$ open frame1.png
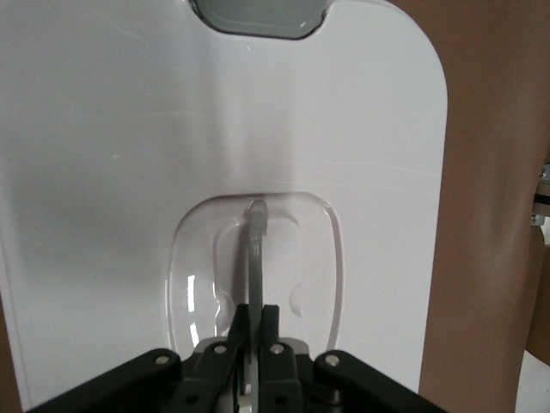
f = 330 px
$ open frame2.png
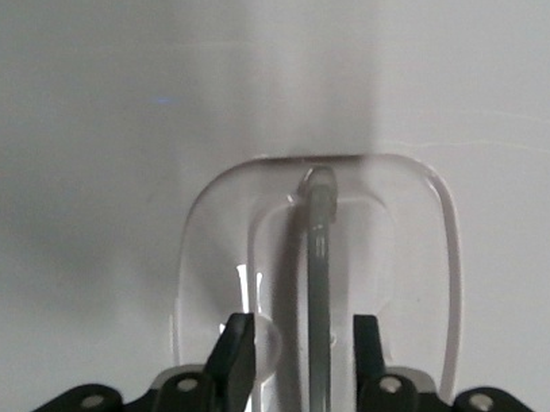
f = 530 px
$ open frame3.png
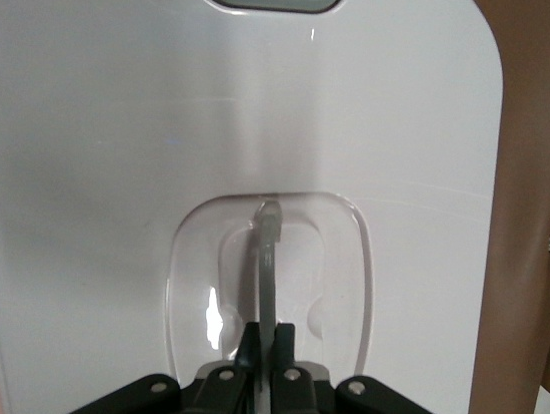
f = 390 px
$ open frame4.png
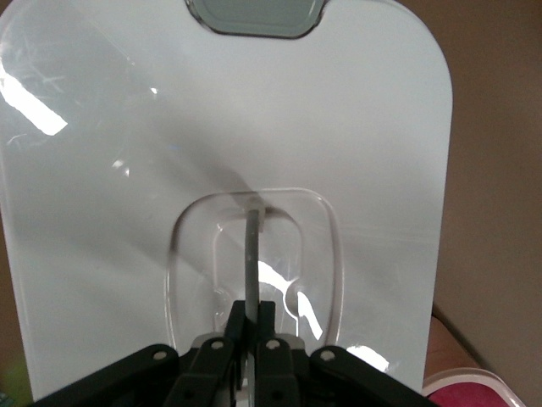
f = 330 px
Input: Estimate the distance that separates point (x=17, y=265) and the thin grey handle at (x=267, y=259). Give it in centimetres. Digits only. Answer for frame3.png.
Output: 11.3
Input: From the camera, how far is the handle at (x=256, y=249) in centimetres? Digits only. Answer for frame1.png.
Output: 15.5
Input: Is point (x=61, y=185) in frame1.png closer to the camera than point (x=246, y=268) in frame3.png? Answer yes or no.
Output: yes
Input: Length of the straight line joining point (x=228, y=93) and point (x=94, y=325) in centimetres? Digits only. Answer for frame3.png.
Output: 12.3
